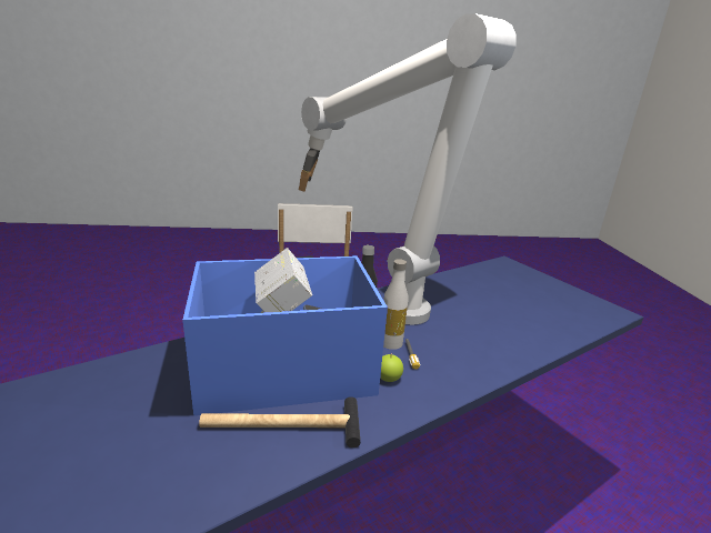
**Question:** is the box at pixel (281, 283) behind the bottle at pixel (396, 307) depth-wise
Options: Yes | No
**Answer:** No

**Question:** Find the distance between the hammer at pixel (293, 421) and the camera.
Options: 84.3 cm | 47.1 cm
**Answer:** 84.3 cm

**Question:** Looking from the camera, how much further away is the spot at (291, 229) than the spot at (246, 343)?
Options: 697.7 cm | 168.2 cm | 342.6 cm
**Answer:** 168.2 cm

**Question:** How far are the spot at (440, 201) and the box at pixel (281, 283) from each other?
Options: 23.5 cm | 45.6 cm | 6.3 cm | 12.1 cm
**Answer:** 45.6 cm

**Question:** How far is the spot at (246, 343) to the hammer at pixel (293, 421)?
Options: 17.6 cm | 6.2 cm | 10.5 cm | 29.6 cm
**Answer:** 17.6 cm

